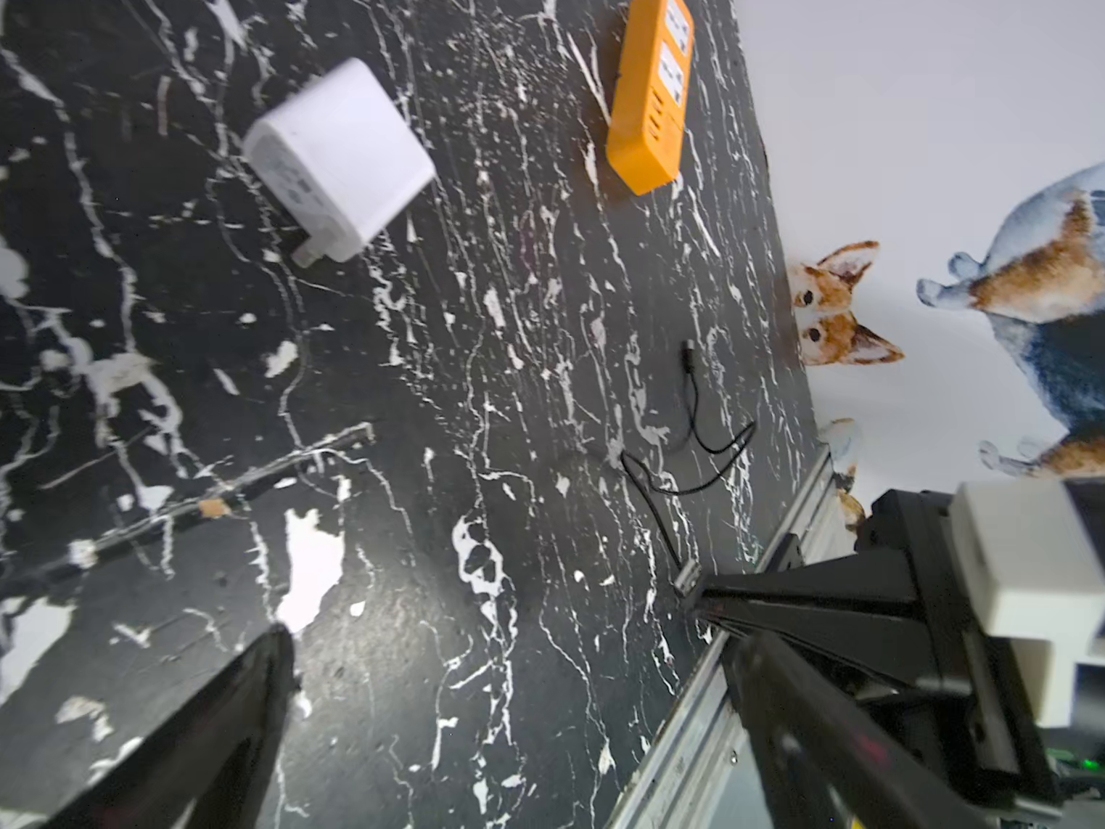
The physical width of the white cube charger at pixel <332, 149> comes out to 5.6 cm.
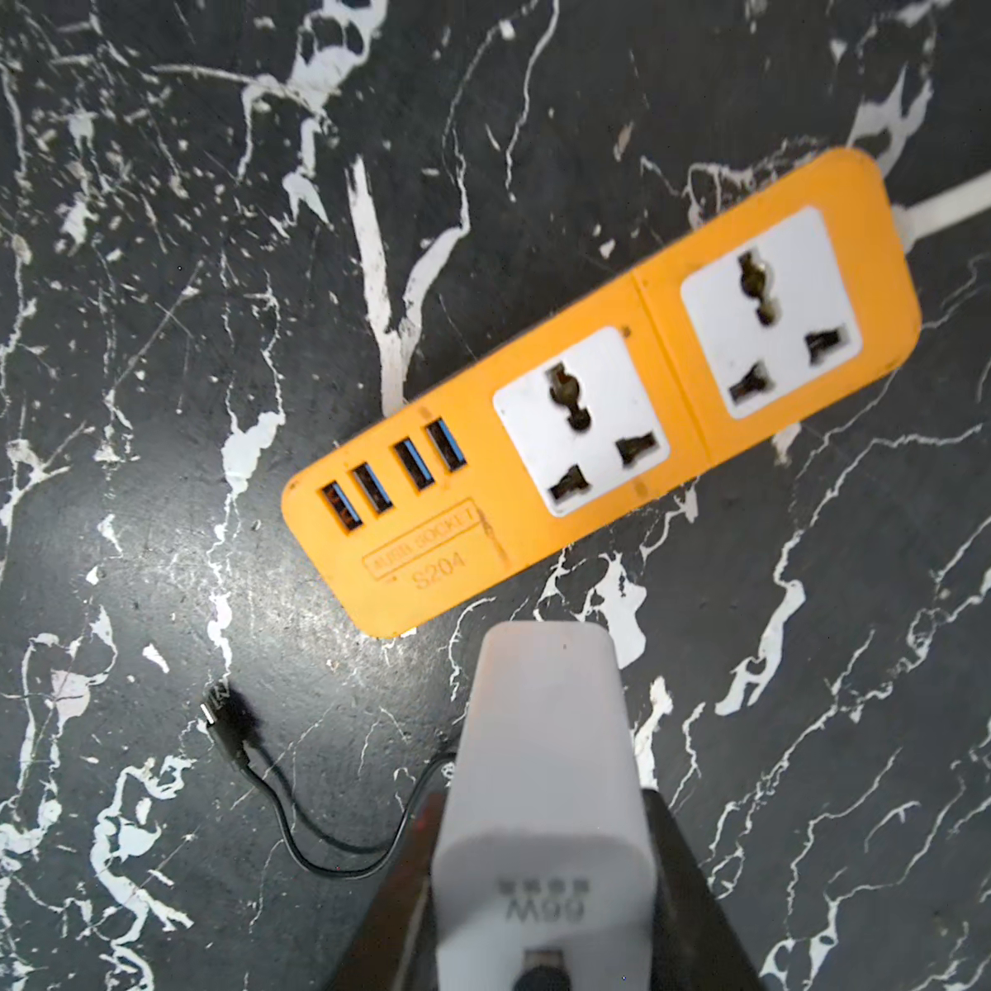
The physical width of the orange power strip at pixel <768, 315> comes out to 4.9 cm.
